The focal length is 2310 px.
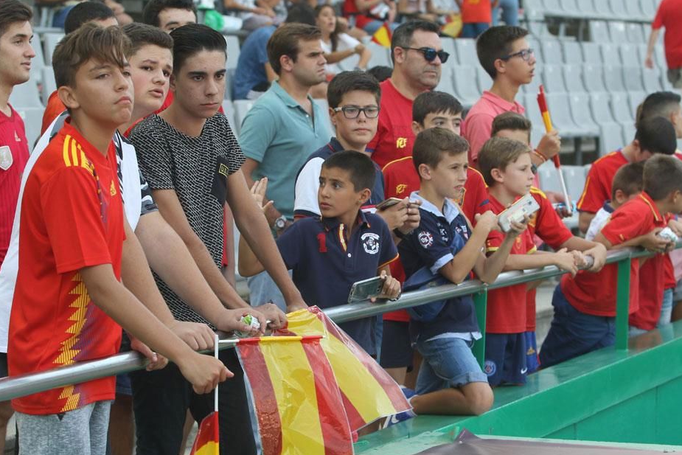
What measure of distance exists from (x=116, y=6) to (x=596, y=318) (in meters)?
8.66

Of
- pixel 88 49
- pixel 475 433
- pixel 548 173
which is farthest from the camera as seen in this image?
pixel 548 173

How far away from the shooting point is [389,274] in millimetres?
8173

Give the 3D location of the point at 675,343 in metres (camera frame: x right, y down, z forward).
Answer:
(1.60, 0.55, 11.02)

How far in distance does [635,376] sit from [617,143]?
13.1 meters

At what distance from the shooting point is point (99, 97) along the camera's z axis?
5.44 metres

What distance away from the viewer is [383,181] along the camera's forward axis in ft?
30.4

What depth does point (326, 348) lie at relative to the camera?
6315 millimetres

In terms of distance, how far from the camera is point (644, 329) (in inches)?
455

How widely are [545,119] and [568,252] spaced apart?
1890mm

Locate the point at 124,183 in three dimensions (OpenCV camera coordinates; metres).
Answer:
(-0.54, -0.11, 5.80)

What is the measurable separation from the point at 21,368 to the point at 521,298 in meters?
4.13

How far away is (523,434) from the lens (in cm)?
859

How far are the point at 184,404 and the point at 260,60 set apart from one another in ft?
33.6

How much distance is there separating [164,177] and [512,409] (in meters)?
2.35

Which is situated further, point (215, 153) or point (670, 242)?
point (670, 242)

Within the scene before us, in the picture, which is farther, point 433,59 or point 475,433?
point 433,59

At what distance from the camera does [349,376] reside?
21.0ft

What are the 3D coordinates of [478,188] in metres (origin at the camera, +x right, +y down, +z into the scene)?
(0.55, -0.16, 9.29)

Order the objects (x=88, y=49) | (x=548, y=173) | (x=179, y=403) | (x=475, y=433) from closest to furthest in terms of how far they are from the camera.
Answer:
(x=88, y=49) < (x=179, y=403) < (x=475, y=433) < (x=548, y=173)

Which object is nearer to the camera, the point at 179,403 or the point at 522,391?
the point at 179,403

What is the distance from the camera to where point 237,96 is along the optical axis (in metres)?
17.4

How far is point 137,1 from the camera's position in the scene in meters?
23.1
